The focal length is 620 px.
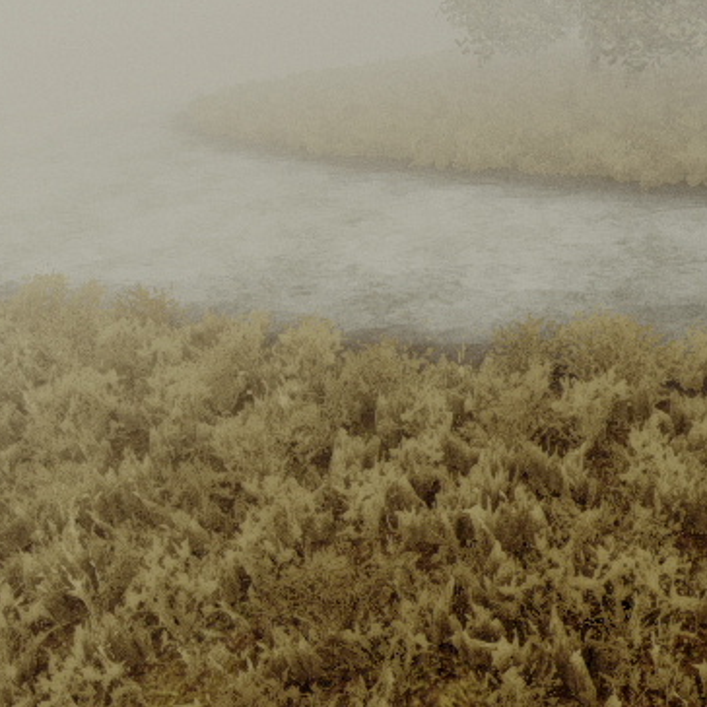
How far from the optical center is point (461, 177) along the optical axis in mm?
12469

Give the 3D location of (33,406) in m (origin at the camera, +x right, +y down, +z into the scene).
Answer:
(-2.67, 0.40, 5.64)

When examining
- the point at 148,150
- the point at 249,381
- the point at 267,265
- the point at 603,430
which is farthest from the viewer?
the point at 148,150

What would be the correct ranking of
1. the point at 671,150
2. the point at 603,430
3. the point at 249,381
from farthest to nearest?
the point at 671,150 > the point at 249,381 > the point at 603,430

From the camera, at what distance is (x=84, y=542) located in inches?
178

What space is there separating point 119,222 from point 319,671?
10547 mm

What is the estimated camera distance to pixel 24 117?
2780cm

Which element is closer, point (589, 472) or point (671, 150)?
point (589, 472)

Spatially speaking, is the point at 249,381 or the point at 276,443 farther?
the point at 249,381

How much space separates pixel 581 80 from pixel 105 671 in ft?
71.1

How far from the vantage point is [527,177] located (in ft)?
39.4

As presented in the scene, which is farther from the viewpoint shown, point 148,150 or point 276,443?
point 148,150

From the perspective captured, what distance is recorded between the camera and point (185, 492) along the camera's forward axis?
5.00 metres

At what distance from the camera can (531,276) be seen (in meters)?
8.12

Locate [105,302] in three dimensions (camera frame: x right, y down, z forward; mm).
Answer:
(-3273, -748, 8620)

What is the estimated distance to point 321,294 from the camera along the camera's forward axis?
8.23m

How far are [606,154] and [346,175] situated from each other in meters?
5.53

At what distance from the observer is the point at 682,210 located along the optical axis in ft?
31.7

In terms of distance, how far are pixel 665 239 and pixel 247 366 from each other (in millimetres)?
6510

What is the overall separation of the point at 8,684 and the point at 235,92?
1012 inches

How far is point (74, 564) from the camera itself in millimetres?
4280
